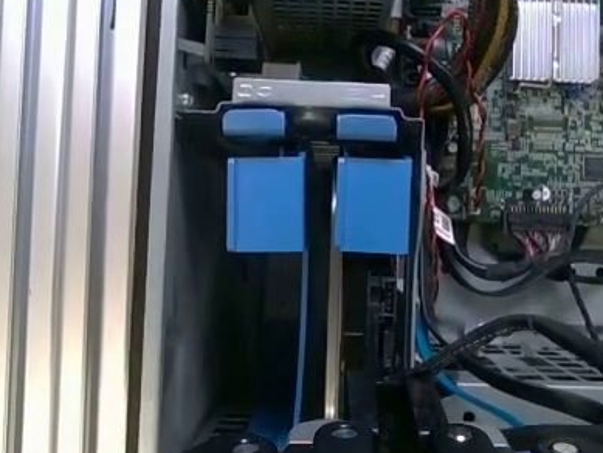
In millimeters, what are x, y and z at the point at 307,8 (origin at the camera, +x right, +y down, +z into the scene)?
(3, -89, 248)

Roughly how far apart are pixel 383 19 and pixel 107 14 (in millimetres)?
162

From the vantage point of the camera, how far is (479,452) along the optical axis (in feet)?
0.33

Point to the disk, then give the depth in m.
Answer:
(375, 204), 0.167 m

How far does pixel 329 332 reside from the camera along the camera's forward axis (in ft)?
0.57

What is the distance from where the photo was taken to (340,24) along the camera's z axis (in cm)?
26.3

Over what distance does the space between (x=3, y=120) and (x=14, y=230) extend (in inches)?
2.30

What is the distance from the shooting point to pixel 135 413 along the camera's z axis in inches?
6.22

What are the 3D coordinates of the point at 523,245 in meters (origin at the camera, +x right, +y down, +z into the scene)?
(0.111, 0.010, 0.301)

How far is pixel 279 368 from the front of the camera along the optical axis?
11.97 inches

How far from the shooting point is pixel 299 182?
0.17 metres

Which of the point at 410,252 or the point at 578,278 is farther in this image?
the point at 578,278

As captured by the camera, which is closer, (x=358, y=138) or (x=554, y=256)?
(x=358, y=138)

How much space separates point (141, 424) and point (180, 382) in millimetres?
30

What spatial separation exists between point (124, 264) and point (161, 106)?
0.609 ft

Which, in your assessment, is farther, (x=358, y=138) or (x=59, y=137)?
(x=59, y=137)

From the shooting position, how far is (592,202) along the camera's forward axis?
30.0 centimetres

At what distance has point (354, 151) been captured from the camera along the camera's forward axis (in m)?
0.17
